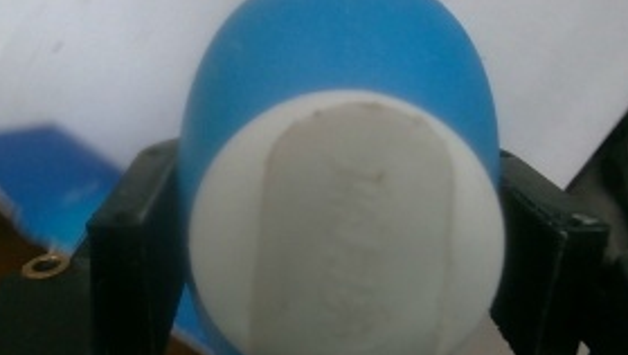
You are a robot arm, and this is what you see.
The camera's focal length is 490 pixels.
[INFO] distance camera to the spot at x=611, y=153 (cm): 55.3
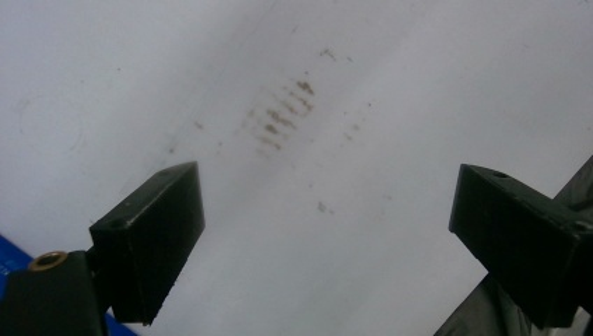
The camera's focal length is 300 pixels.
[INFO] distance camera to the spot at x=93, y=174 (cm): 25.6
